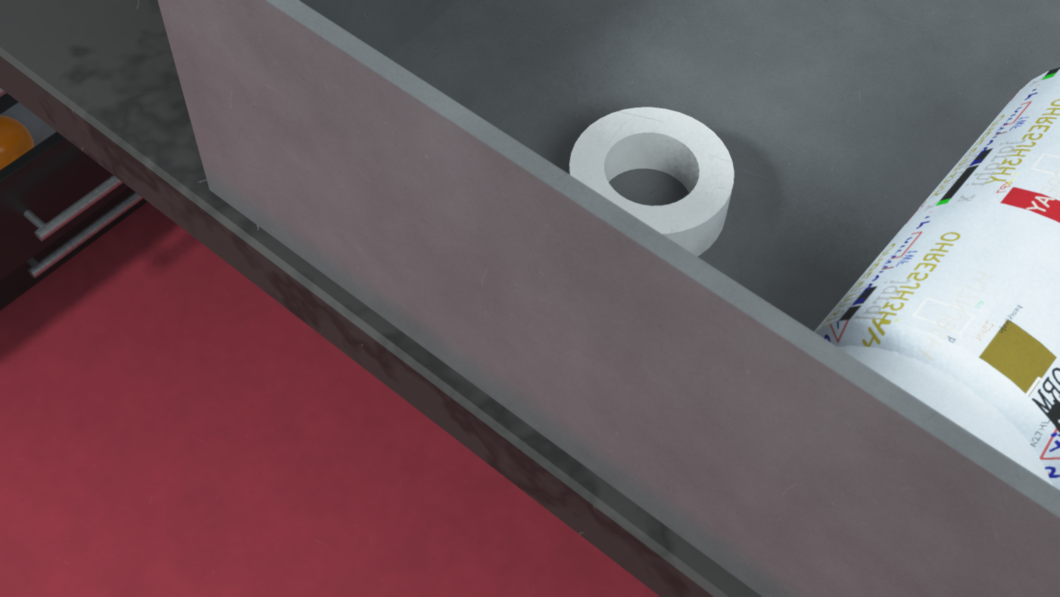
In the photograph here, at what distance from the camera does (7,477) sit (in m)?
1.337

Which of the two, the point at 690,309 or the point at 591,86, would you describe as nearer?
the point at 690,309

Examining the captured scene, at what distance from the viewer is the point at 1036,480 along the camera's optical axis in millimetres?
281

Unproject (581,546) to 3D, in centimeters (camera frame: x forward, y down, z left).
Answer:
(130.8, 23.9, -5.0)

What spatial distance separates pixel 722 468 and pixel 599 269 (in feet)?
0.219

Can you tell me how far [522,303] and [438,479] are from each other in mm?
993

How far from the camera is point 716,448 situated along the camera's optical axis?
35.3cm

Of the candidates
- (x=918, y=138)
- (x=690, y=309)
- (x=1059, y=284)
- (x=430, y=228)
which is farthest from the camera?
(x=918, y=138)

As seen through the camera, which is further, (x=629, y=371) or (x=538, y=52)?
(x=538, y=52)

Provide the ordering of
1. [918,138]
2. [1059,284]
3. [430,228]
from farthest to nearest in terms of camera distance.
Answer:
[918,138] > [430,228] > [1059,284]

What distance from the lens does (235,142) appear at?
0.431 meters

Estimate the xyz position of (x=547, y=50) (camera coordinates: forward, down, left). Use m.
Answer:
(0.511, -0.093, -0.006)

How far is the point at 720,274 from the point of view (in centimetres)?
30.9

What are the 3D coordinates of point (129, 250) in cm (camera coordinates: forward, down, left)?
(149.7, -5.3, 44.2)

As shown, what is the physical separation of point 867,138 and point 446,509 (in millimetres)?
902

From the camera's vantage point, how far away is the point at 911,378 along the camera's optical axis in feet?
1.104

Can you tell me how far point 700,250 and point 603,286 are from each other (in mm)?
125

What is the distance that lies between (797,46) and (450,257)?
200 mm

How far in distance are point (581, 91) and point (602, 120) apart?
3.7 centimetres

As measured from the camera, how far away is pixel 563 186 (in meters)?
0.323

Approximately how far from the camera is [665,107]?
19.50 inches

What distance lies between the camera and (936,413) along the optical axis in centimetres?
28.9

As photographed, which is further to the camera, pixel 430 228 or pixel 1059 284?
pixel 430 228
